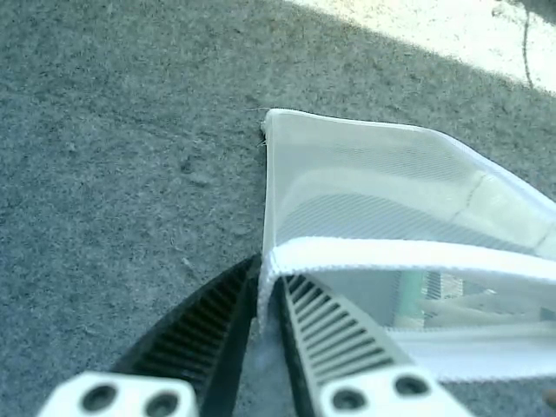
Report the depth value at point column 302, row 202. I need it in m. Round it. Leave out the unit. 0.27
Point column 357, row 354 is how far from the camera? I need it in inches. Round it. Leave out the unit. 3
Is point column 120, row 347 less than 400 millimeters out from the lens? yes
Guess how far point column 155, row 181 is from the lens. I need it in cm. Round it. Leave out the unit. 28
